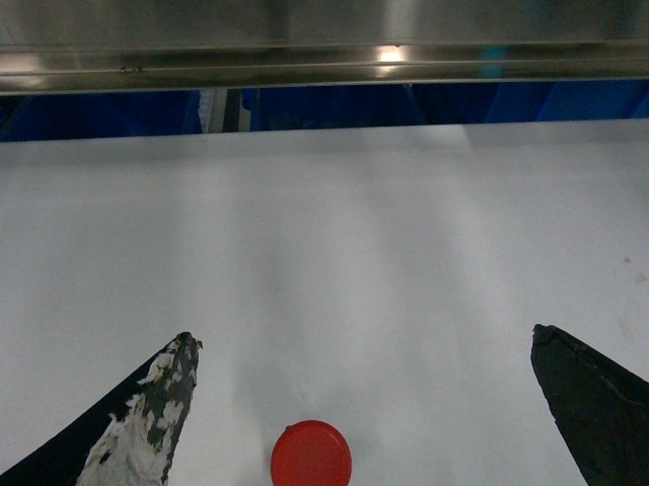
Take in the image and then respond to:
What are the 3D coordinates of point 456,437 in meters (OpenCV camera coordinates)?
(0.080, 0.121, 0.265)

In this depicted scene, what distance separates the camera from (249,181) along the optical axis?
0.372 metres

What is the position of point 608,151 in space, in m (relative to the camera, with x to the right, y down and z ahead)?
(0.287, -0.106, 0.422)

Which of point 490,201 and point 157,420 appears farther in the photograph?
point 490,201

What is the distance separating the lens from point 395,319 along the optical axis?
30.7 cm

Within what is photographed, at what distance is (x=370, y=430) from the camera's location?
0.867 ft

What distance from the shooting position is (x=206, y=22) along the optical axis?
0.276 meters

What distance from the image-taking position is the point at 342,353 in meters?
0.290

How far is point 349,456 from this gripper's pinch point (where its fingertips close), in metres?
0.116

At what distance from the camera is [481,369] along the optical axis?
29.1 centimetres

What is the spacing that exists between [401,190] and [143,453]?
331 millimetres

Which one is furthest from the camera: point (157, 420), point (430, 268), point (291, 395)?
point (430, 268)

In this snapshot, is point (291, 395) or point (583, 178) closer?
point (291, 395)

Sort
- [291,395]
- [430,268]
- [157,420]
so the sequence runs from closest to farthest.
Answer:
1. [157,420]
2. [291,395]
3. [430,268]

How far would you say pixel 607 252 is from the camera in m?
0.353

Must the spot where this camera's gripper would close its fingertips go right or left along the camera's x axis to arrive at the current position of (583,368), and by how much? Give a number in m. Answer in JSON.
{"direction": "right", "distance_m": 0.043}

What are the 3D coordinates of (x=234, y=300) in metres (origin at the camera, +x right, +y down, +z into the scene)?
(-0.075, 0.036, 0.308)

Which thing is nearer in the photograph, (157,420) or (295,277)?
(157,420)

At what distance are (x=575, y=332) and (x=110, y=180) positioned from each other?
16.17 inches

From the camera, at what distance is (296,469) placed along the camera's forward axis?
0.608 feet

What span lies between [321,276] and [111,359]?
0.528 ft

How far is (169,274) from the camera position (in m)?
0.318

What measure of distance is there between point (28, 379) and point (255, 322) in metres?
0.154

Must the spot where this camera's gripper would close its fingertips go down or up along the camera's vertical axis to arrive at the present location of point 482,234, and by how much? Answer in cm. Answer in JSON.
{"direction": "up", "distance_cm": 3.9}

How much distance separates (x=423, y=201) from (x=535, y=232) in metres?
0.102

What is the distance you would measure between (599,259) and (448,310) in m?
0.149

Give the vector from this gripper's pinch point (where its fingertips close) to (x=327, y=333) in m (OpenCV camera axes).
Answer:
(-0.013, 0.037, 0.198)
